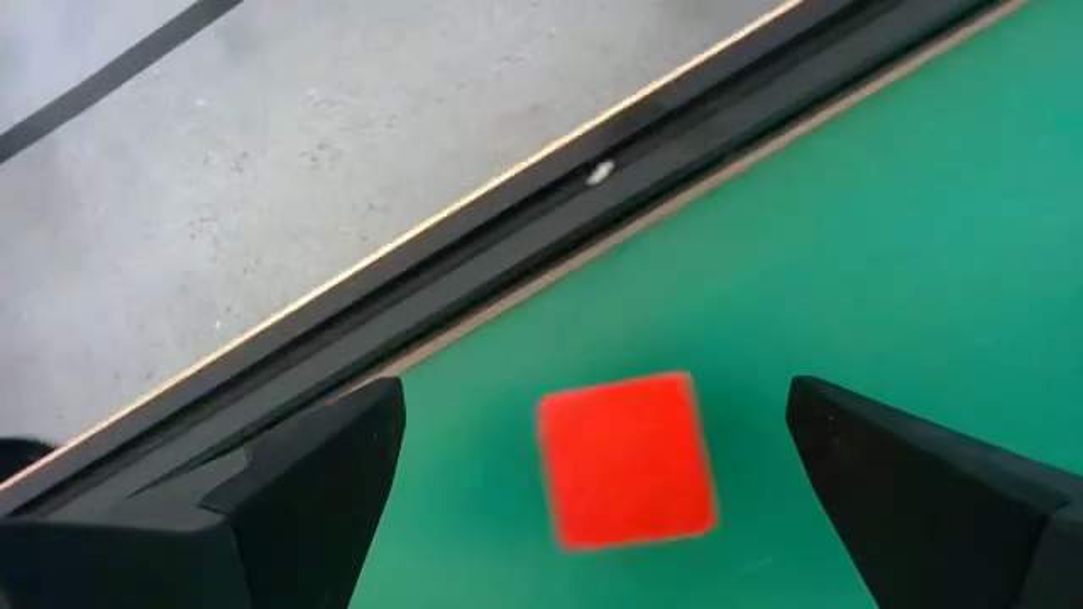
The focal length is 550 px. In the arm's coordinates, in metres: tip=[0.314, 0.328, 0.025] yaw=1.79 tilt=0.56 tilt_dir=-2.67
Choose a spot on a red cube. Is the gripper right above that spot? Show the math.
Red cube: at (625, 457)
Spot straight below the gripper: (596, 405)
Error right in the image ≈ 0.005 m
Error up in the image ≈ -0.010 m
Image right, in the arm's axes = (cos(yaw), sin(yaw)) = (cos(1.79), sin(1.79)) = (-0.217, 0.976)
Image up, in the arm's axes = (-sin(yaw), cos(yaw)) = (-0.976, -0.217)
Move = error right × image right + error up × image up = 0.005 × (-0.217, 0.976) + (-0.010) × (-0.976, -0.217) = (0.009, 0.007) m
Target = tip + move = (0.314, 0.328) + (0.009, 0.007) = (0.323, 0.335) m
Length of the move = √(0.009² + 0.007²) = 0.011 m
Lined up (within 0.02 m)? 0.011 < 0.02, so yes
